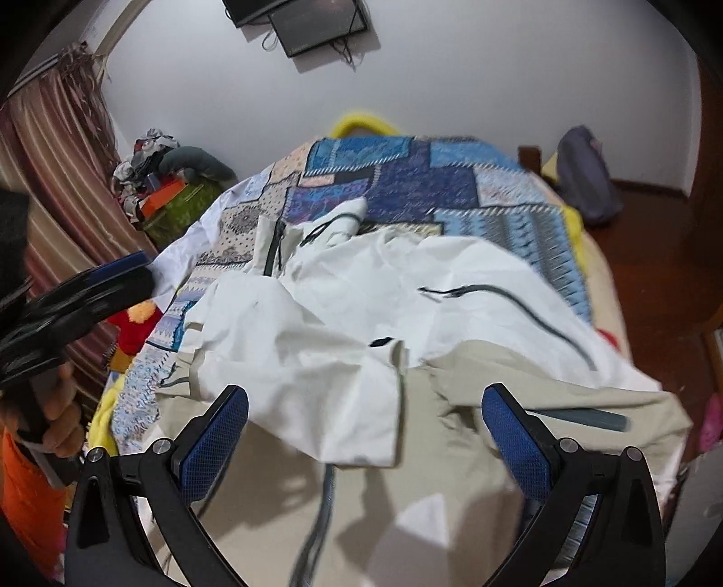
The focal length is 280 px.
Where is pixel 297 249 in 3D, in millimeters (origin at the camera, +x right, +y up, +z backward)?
(-96, 79, -379)

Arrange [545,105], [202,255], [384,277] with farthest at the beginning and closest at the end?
[545,105] > [202,255] > [384,277]

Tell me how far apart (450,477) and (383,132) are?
142.2 centimetres

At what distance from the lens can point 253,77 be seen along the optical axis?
3.312 ft

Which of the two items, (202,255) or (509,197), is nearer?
(509,197)

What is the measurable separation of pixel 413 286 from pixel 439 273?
0.101ft

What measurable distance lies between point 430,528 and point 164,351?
0.56m

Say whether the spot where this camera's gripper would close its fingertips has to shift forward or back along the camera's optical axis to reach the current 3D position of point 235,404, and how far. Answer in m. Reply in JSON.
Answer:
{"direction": "back", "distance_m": 0.035}

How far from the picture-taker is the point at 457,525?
0.14 meters

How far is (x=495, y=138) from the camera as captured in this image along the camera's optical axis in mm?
1089

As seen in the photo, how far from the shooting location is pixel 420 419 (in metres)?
0.20

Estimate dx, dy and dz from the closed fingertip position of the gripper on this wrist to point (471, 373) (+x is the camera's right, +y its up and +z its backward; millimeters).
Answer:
(65, -7, -33)

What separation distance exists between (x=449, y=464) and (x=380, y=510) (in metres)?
0.06

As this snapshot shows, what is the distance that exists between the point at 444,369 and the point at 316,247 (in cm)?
22.4

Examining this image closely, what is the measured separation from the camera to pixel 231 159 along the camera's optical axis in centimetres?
144.4

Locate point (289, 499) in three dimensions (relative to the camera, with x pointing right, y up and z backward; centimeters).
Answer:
(-6.6, -17.0, -19.4)

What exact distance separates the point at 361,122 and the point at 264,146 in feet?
2.00

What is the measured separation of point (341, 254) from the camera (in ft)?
1.01

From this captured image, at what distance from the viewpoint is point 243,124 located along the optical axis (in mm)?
1248

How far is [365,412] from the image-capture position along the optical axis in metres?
0.20

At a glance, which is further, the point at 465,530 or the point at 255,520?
the point at 255,520

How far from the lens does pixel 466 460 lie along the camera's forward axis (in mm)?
173

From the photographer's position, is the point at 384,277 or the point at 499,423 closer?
the point at 499,423

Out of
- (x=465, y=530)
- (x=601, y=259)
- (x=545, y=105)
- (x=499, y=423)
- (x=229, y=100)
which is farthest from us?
(x=229, y=100)

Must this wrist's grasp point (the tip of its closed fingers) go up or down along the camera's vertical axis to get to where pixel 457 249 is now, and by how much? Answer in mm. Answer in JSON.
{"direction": "up", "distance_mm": 96}

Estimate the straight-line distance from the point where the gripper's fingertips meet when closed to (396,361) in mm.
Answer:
113

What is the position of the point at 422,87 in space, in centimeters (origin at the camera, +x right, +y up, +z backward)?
(26.4, 100.8, -98.2)
